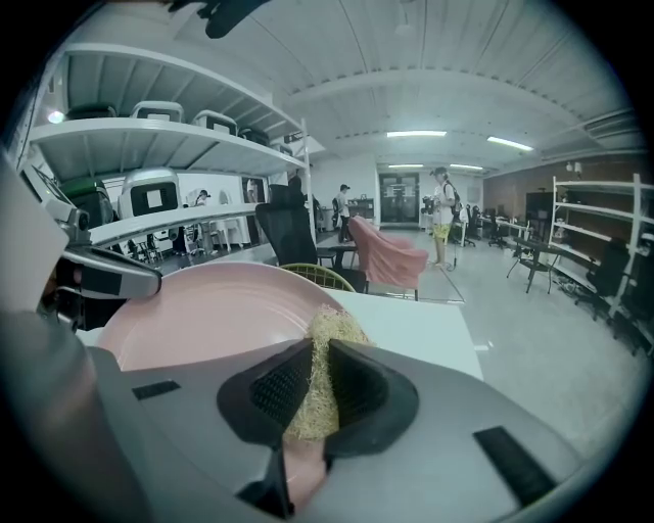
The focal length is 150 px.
<question>Work out how far the surface at x=386, y=175 is from the camera's viewpoint. In centimeters, please.</question>
<answer>469 centimetres</answer>
<question>Work out how far the surface at x=363, y=256 is from the camera's viewpoint. In centimeters, please.</question>
<answer>137 centimetres</answer>
<question>Work out how far the surface at x=239, y=229 is from the camera's viewpoint. In centimeters, please.</question>
<answer>358 centimetres</answer>
<question>Work out how far the surface at x=335, y=243 is from the camera's viewpoint. In centimeters, please.</question>
<answer>401 centimetres</answer>
<question>Work out how far the surface at x=396, y=206 is from the camera's viewpoint. In centimeters, please.</question>
<answer>498 centimetres</answer>
<question>Work out how far the surface at x=365, y=190 is from the camera's viewpoint. In centimeters, please.</question>
<answer>472 centimetres</answer>
